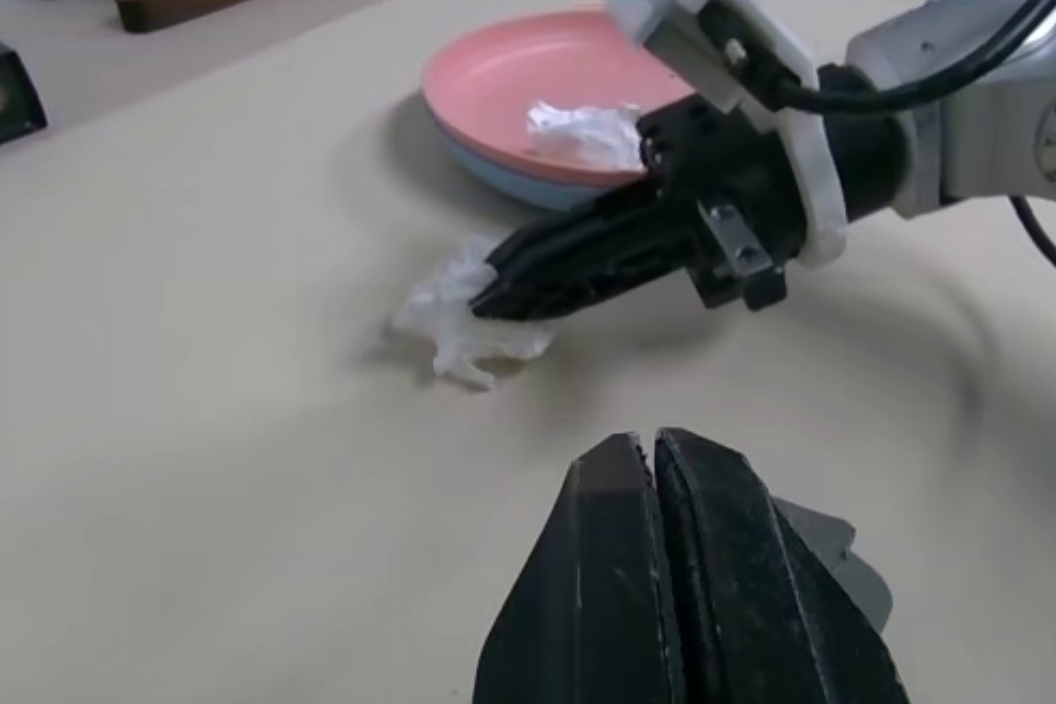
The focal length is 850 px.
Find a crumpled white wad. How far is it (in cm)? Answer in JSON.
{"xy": [460, 318], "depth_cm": 28.6}
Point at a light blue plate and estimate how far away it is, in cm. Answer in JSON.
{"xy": [505, 179], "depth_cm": 35.6}
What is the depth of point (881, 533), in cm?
24.9
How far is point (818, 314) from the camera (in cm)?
32.5
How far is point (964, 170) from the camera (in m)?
0.262
